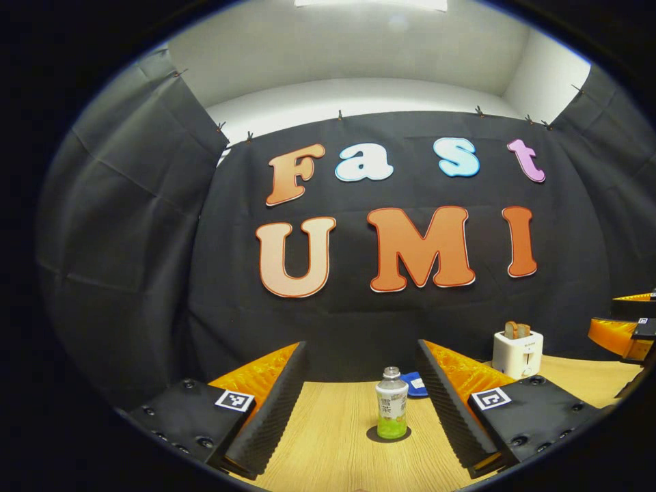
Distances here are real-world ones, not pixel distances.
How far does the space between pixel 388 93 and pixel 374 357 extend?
1.71 meters

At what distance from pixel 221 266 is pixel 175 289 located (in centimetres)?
22.2

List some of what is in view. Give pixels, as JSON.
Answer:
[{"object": "pale wooden bench", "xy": [333, 452]}, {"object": "dark round coaster", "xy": [374, 434]}]

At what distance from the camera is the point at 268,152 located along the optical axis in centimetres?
110.7

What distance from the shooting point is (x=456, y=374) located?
8.2 centimetres

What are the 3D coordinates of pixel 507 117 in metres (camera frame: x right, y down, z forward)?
(1.029, -0.911, 0.748)

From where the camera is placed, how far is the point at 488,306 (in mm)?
560

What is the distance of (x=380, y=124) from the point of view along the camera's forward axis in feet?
3.23

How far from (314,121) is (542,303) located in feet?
5.26

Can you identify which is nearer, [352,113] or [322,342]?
[322,342]

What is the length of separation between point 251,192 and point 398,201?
0.67 metres

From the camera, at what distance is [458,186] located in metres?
0.71

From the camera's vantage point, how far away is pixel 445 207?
0.68m

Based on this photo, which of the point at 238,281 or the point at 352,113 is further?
the point at 352,113

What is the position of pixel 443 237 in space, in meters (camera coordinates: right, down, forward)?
(0.376, -0.034, 0.646)

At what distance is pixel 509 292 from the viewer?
54.3 centimetres

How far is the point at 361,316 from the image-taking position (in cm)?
64.1

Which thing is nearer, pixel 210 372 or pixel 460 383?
pixel 460 383
